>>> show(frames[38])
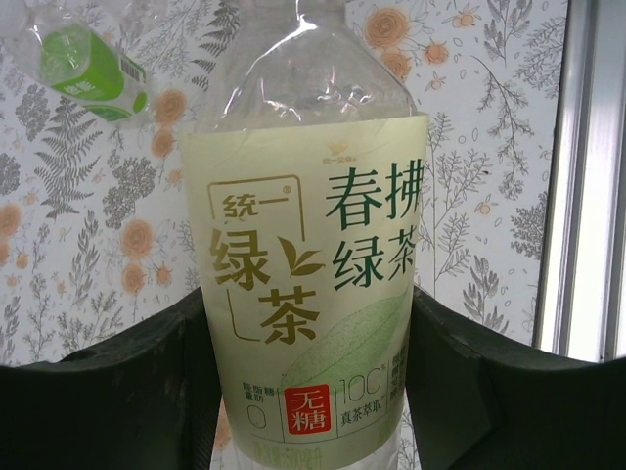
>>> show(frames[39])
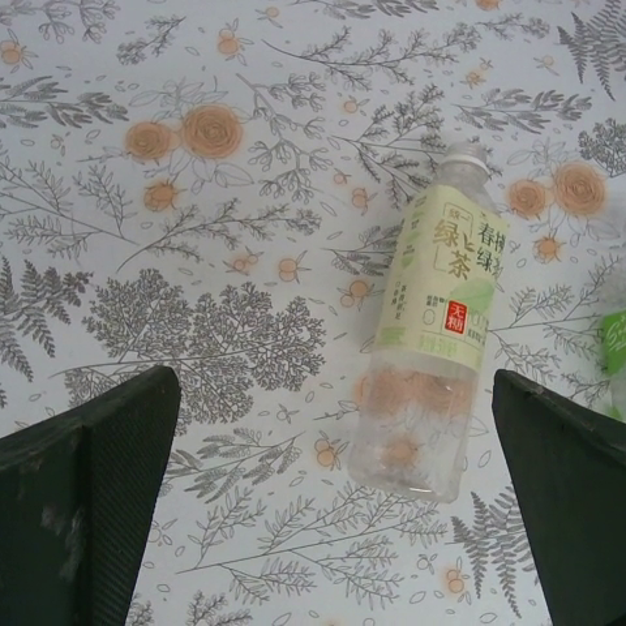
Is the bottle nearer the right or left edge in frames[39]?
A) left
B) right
B)
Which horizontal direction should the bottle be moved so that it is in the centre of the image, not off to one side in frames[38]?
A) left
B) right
B)
